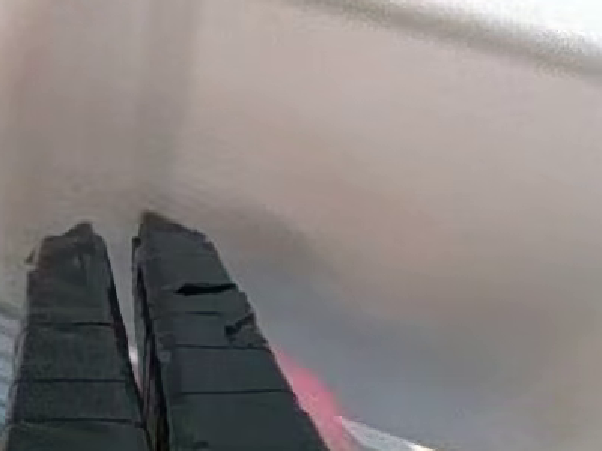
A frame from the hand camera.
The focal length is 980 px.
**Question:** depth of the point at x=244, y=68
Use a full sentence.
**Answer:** Seen from the camera, the point at x=244, y=68 lies at a depth of 44 centimetres.

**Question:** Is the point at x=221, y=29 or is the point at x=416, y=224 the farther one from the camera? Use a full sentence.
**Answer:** Of the two, the point at x=221, y=29 and the point at x=416, y=224, the farther is the point at x=416, y=224.

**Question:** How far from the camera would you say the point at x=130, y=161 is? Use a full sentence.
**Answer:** The point at x=130, y=161 sits 54 centimetres from the camera.

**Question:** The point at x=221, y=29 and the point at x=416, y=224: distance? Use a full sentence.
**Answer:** The Euclidean distance from the point at x=221, y=29 to the point at x=416, y=224 measures 17 centimetres.

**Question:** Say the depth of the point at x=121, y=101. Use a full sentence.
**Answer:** Judging by eye, the point at x=121, y=101 is 49 centimetres from the camera.

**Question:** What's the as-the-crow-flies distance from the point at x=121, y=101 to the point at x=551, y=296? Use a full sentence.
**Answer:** The Euclidean distance from the point at x=121, y=101 to the point at x=551, y=296 measures 26 centimetres.

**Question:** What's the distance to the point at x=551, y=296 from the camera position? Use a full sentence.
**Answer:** The distance from the camera to the point at x=551, y=296 is 57 centimetres.

